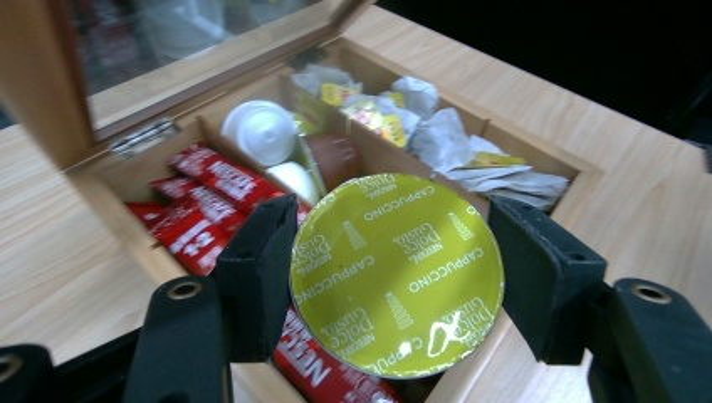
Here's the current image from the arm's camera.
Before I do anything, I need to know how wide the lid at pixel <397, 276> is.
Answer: Around 46mm, I'd say.
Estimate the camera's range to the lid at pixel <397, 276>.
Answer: Estimated at 78mm.
